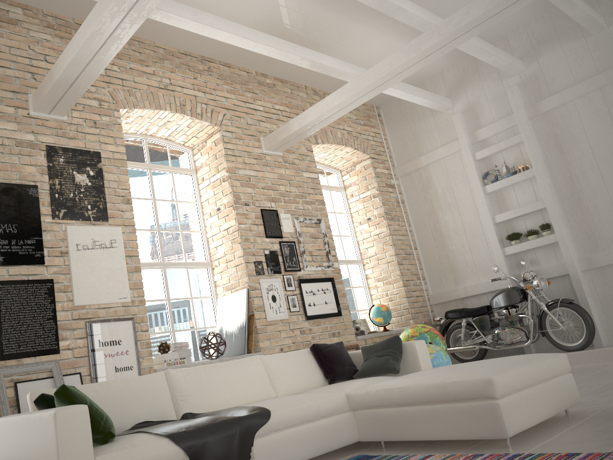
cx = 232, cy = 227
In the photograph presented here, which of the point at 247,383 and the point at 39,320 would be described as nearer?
the point at 247,383

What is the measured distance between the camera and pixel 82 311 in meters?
5.01

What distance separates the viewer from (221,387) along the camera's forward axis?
4.07 meters

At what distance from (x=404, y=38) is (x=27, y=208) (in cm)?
569

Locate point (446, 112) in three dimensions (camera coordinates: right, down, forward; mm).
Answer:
(3467, -1857, 8673)

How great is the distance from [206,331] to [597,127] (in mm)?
5774

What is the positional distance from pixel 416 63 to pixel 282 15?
1.83 m

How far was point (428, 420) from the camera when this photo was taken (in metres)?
3.33

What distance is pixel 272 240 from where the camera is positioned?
6881mm

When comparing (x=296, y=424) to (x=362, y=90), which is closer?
(x=296, y=424)

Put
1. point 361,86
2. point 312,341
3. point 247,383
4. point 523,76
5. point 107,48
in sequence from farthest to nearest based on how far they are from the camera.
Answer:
point 523,76 → point 312,341 → point 361,86 → point 107,48 → point 247,383

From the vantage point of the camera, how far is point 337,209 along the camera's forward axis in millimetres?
9102

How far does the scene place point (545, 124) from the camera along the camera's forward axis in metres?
7.51

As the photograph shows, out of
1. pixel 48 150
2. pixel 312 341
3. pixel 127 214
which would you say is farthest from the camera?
pixel 312 341

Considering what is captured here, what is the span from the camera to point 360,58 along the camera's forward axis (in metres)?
7.93

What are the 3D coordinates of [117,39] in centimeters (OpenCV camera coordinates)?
(-97, -156, 446)

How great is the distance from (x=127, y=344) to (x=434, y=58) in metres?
4.35

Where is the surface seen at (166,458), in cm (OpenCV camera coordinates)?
(-35, 122, 281)

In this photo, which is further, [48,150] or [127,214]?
[127,214]

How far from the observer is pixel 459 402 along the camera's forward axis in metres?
3.21

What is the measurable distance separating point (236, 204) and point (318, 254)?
4.86ft

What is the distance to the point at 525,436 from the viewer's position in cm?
328

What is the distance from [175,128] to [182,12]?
6.03ft
